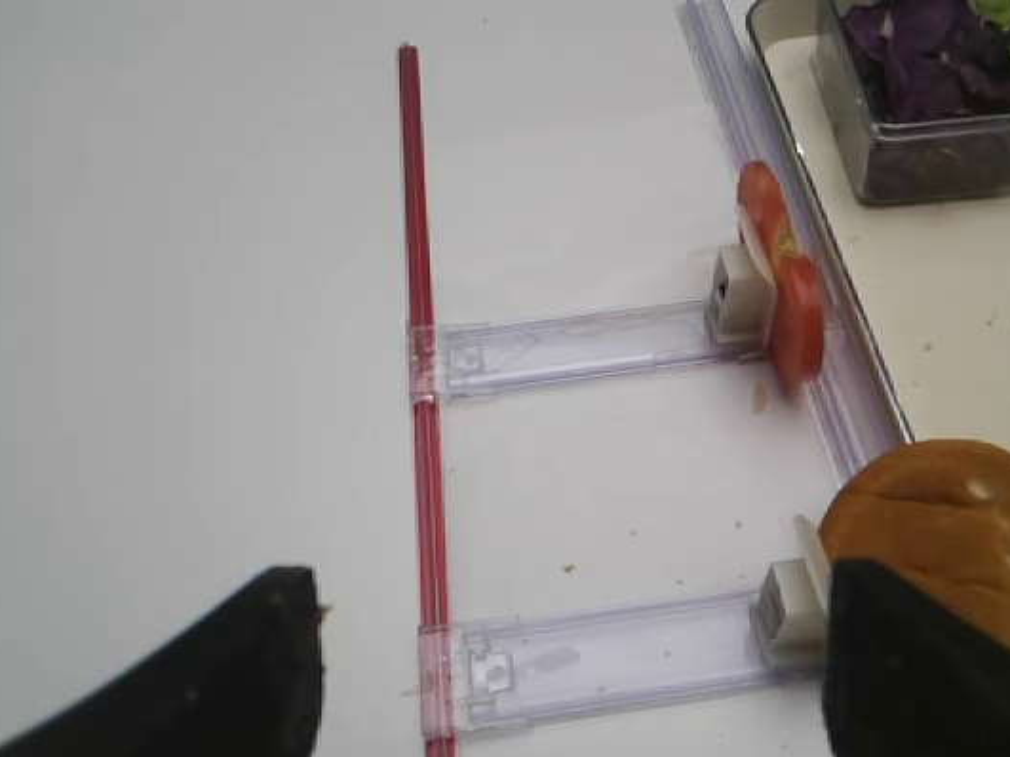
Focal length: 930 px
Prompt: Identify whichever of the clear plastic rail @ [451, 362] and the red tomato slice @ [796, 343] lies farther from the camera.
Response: The clear plastic rail.

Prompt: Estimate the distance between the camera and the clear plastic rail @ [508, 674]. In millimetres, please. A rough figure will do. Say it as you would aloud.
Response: Three hundred thirty-one millimetres.

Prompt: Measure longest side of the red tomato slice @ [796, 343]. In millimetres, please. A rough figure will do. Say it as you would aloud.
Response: Fifty-four millimetres.

